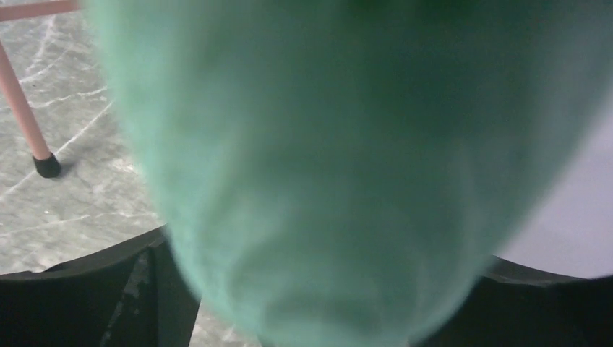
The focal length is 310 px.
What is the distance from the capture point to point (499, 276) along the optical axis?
2.61 inches

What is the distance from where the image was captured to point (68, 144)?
0.347 metres

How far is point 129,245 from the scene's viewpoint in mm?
94

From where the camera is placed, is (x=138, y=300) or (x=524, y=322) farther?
(x=138, y=300)

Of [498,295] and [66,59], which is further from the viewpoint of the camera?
[66,59]

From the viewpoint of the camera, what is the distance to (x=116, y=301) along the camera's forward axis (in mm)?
71

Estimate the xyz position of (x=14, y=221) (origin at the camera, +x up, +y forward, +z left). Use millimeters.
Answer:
(-52, 327, 314)

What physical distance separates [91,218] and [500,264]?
0.371m

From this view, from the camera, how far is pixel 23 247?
1.049 ft

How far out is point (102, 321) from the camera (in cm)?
6.7

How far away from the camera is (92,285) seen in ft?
0.208

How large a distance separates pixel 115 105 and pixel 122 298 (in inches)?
13.88

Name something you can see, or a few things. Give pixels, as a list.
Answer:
- mint-green microphone (318,144)

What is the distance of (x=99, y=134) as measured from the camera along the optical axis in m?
0.348

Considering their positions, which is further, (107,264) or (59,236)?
(59,236)

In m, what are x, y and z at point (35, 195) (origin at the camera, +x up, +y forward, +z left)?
(-0.025, 0.333, 0.297)

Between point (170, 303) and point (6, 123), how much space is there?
41.2cm

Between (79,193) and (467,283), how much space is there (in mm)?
387
